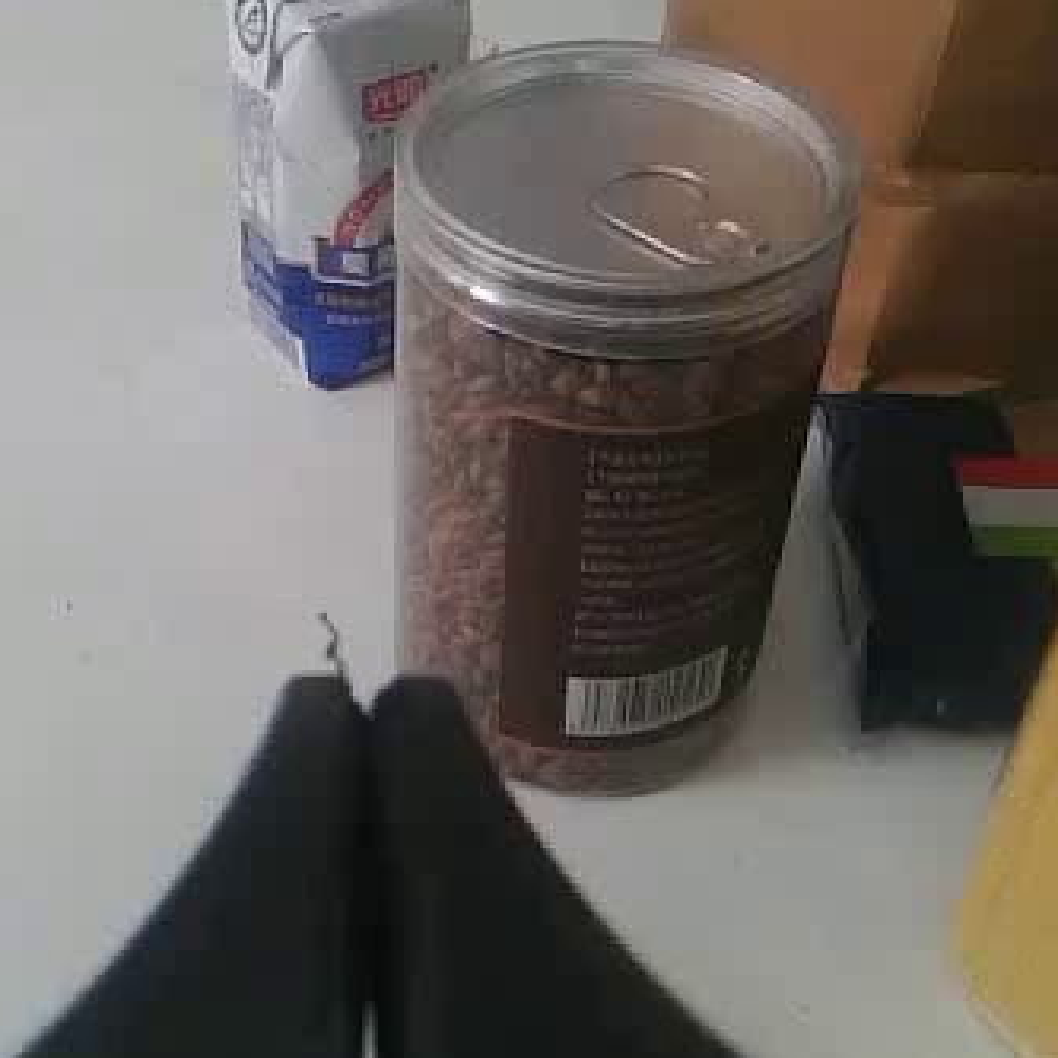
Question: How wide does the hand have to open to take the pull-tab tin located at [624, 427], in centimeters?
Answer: 6.7 cm

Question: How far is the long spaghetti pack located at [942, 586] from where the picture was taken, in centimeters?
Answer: 31.0 cm

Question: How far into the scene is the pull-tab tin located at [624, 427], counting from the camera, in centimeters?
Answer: 24.0 cm

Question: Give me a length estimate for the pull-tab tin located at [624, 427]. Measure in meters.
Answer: 0.138 m

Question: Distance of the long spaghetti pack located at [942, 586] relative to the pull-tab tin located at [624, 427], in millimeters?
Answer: 108 mm

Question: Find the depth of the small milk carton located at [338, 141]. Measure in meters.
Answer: 0.352 m

